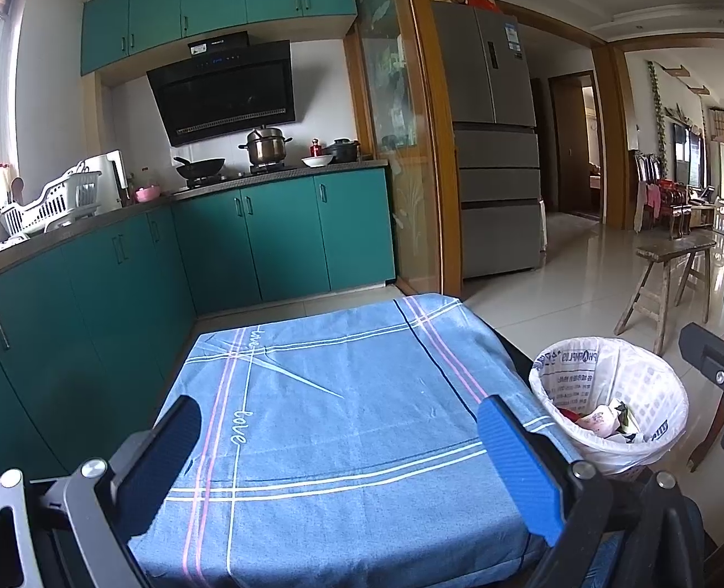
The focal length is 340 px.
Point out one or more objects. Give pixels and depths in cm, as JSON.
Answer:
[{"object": "blue cloth", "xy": [352, 435], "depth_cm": 37.5}]

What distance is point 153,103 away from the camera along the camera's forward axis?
1820mm

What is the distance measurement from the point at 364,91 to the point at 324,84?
12.95 inches

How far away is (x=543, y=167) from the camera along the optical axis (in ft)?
14.123

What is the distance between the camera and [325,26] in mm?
1739

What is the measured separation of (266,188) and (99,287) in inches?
44.48

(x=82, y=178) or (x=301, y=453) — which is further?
(x=82, y=178)

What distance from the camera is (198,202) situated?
1.703 meters

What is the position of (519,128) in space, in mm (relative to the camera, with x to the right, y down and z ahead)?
(1027, -1061, 1836)

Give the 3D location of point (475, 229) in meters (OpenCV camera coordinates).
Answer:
(0.692, -0.395, 1.973)

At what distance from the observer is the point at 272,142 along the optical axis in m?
1.895

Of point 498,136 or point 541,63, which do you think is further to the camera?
point 541,63

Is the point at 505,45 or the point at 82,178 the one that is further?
the point at 505,45

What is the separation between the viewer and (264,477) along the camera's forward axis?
0.317m

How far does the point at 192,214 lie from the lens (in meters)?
1.715

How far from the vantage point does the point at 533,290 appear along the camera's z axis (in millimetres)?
1901

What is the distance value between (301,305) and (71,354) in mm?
1416

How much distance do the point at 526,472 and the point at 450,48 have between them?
84.82 inches
